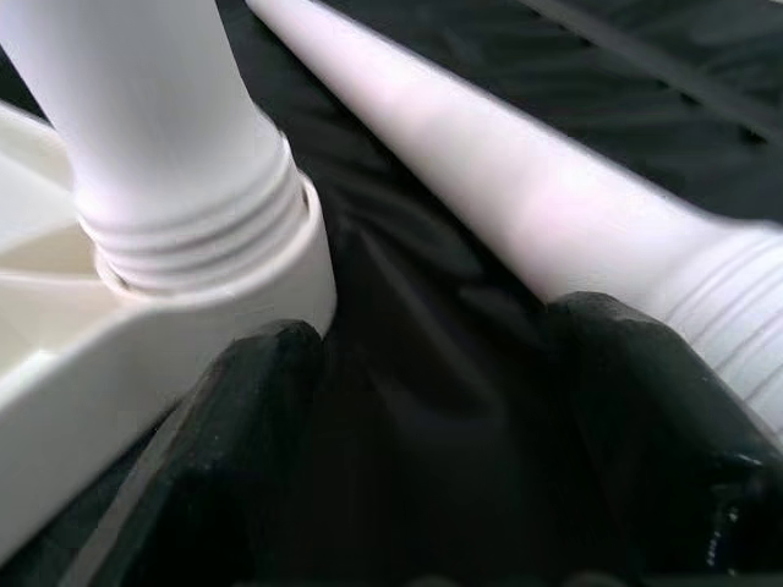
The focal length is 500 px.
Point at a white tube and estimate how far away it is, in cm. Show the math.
Pixel: (186, 171)
Endpoints: (71, 160), (241, 82)
Apparent span = √((241 - 71)² + (160 - 82)²) = 187 px
True span ≈ 3.7 cm
Distance from the camera = focal length × true span / apparent span = 500 × 3.7 / 187 = 9.9 cm
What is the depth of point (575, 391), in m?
0.083
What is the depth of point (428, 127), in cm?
18.2
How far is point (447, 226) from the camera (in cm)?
17.7
